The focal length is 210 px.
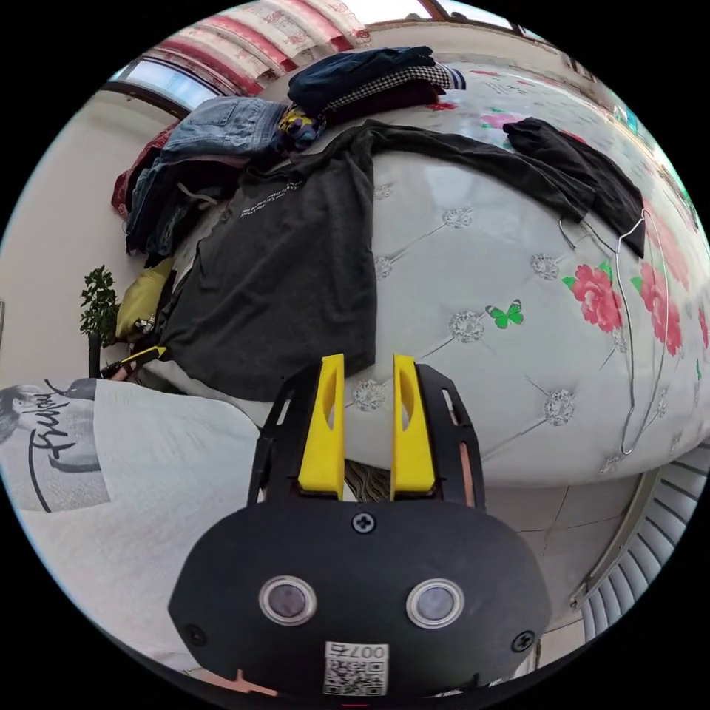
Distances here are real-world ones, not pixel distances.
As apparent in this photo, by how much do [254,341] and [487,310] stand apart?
295 mm

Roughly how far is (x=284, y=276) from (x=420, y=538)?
0.992 ft

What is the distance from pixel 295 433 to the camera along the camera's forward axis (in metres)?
0.07

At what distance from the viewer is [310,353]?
0.768 ft

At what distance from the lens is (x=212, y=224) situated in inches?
20.24

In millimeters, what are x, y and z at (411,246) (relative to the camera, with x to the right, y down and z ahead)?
(63, -131, 210)

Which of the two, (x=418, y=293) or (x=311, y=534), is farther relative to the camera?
(x=418, y=293)

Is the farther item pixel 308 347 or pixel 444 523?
pixel 308 347

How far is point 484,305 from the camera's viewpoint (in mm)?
172

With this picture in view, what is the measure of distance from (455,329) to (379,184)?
9.81 inches

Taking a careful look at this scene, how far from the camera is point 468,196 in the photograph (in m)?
0.19

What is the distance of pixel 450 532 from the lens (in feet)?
0.13

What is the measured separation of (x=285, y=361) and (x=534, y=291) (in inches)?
11.42

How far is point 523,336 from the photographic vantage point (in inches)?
6.01

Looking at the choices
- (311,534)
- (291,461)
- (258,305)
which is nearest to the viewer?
(311,534)

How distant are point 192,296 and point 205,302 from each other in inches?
3.76

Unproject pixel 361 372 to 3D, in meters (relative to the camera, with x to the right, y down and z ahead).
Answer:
(0.005, 0.010, 0.210)

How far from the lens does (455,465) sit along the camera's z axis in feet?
0.20

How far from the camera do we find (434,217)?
202mm

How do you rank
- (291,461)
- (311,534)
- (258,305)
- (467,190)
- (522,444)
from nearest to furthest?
(311,534)
(291,461)
(522,444)
(467,190)
(258,305)

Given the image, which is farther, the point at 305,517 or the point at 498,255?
the point at 498,255

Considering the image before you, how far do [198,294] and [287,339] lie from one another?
1.120ft

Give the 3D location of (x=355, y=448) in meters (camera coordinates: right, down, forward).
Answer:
(-0.001, 0.091, 0.207)
